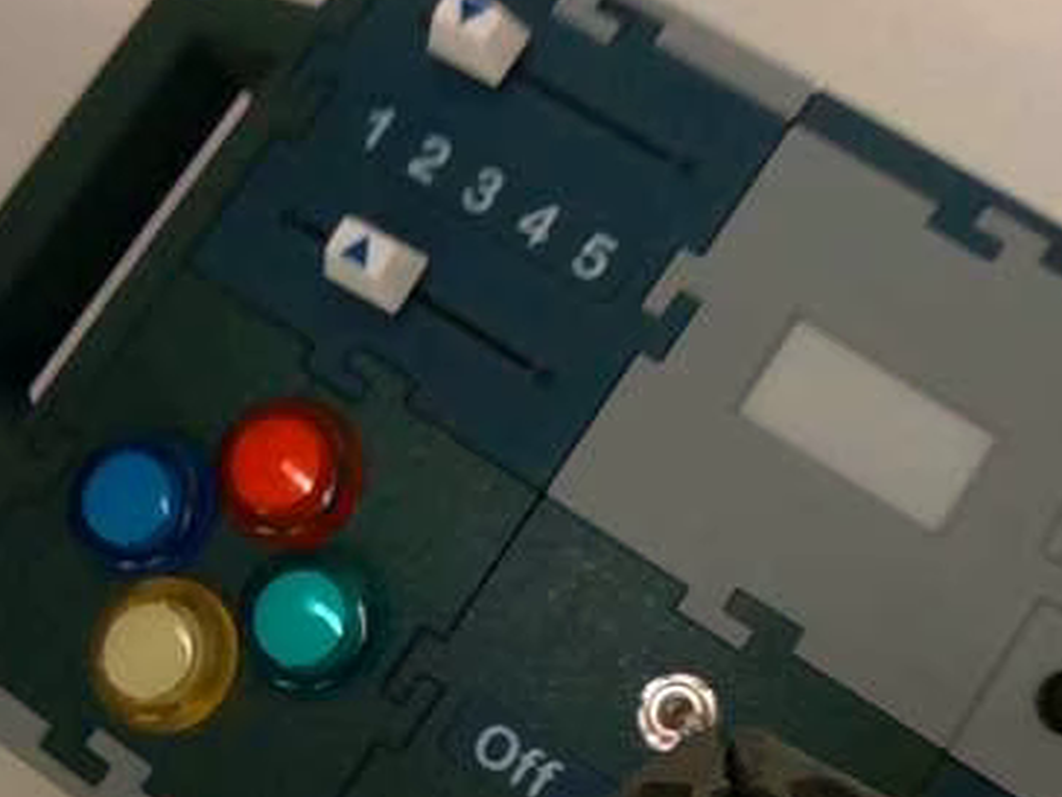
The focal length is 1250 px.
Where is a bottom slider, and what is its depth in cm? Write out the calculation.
Pixel: (366, 264)
Edge pixels: (327, 239), (413, 287)
Span in the image = √((413 − 327)² + (287 − 239)²) = 98 px
Physical span ≈ 2.0 cm
Depth = focal length × physical span / span in the image = 1250 × 2.0 / 98 = 25.5 cm
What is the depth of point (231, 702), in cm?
26.3
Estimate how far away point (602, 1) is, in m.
0.281
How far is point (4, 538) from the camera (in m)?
0.272
